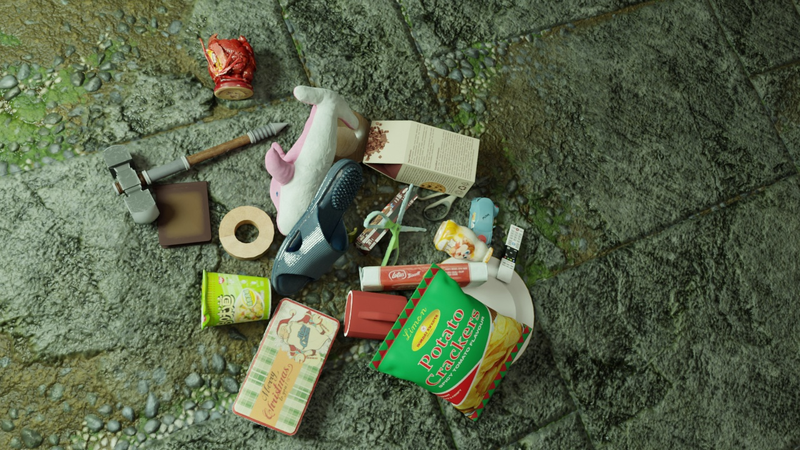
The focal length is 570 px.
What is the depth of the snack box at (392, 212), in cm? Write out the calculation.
Opposite edges: (415, 186), (358, 250)
Real span ≈ 15.8 cm
Apparent span = √((415 − 358)² + (250 − 186)²) = 86 px
Distance from the camera = focal length × real span / apparent span = 570 × 15.8 / 86 = 104.7 cm
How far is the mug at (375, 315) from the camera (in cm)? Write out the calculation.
Opposite edges: (346, 302), (407, 302)
Real span ≈ 10.4 cm
Apparent span = 407 − 346 = 61 px
Distance from the camera = focal length × real span / apparent span = 570 × 10.4 / 61 = 97.2 cm
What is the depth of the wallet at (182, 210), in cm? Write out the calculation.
Opposite edges: (179, 183), (186, 244)
Real span ≈ 10.9 cm
Apparent span = √((186 − 179)² + (244 − 183)²) = 61 px
Distance from the camera = focal length × real span / apparent span = 570 × 10.9 / 61 = 101.9 cm
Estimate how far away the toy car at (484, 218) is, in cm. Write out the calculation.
Opposite edges: (488, 198), (478, 238)
Real span ≈ 8.1 cm
Apparent span = √((488 − 478)² + (238 − 198)²) = 41 px
Distance from the camera = focal length × real span / apparent span = 570 × 8.1 / 41 = 112.6 cm
